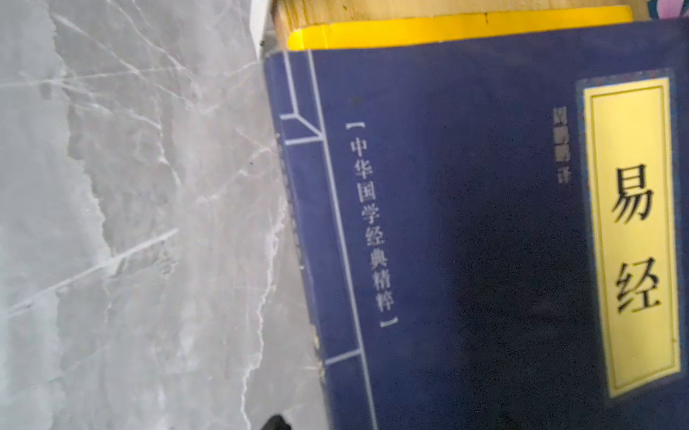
sensor-to-spot at (4, 135) distance: 131 millimetres.
distance camera to the navy book near (494, 243): 103 millimetres.
farther target (the spot at (677, 70), the spot at (216, 388)): The spot at (216, 388).
depth diff the spot at (625, 267) - the spot at (305, 165): 21 millimetres.
spatial distance the navy book near (494, 243) to the spot at (216, 388): 112 millimetres.
the spot at (362, 265) camera distance: 94 millimetres.
the spot at (651, 144) depth (from camera): 111 millimetres.
